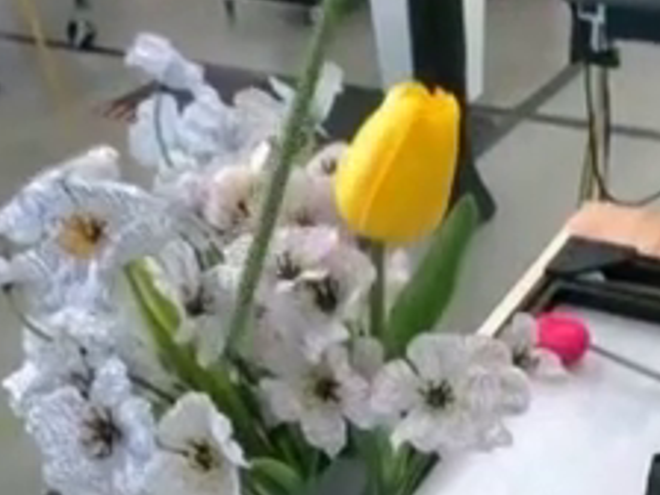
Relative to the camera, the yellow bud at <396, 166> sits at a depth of 0.3 m.
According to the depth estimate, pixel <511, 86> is 3.7 m from the camera.
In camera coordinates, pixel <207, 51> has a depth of 4.3 m.
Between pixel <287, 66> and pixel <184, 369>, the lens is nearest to pixel <184, 369>.
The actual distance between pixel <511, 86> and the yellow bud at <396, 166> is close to 3.6 m.
